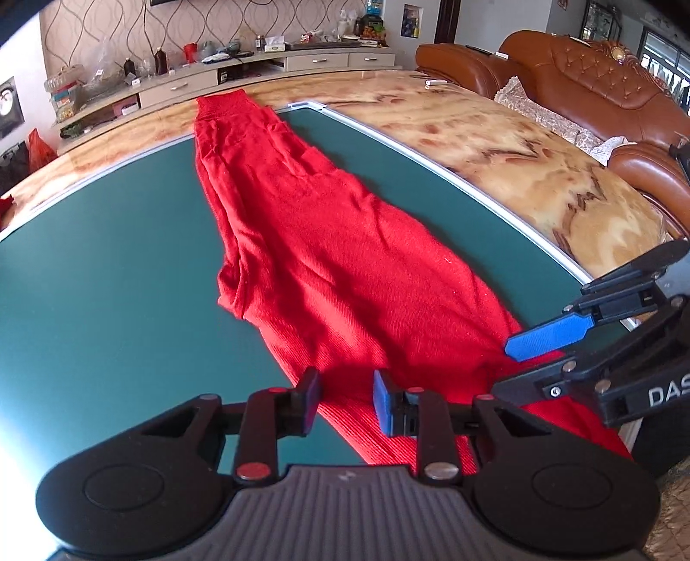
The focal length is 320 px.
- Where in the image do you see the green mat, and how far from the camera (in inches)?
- 108,268, 8.5 inches
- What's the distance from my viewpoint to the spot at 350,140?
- around 14.6 inches
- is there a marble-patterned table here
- yes
